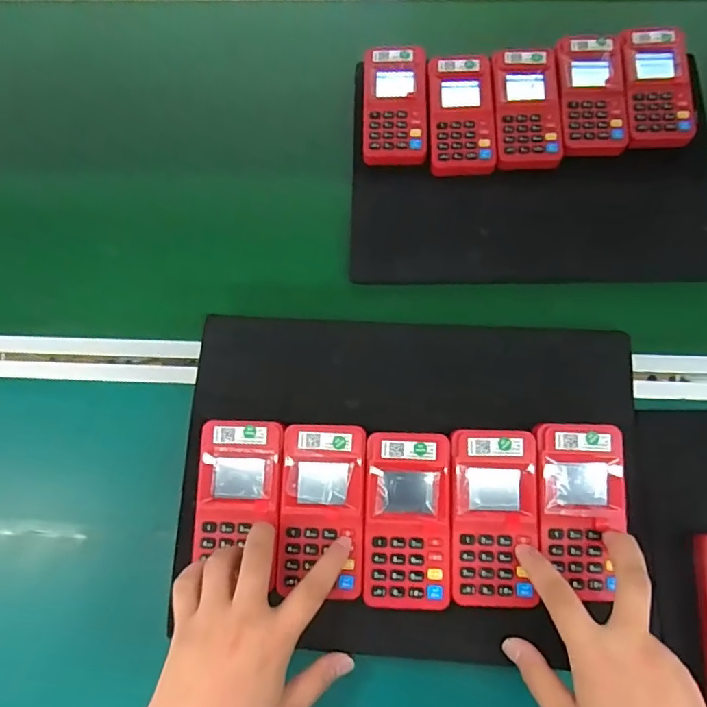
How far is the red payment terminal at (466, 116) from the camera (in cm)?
48.7
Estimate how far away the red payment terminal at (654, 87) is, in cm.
48.9
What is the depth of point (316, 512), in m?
0.358
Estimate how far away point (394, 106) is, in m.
0.480
